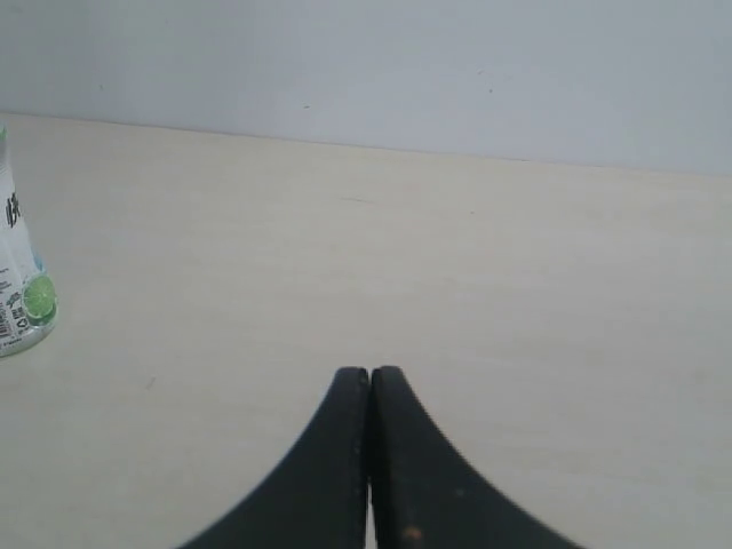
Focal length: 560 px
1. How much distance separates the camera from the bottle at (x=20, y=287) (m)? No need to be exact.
0.35 m
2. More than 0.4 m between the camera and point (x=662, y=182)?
yes
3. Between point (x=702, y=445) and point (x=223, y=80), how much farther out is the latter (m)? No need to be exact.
0.32 m
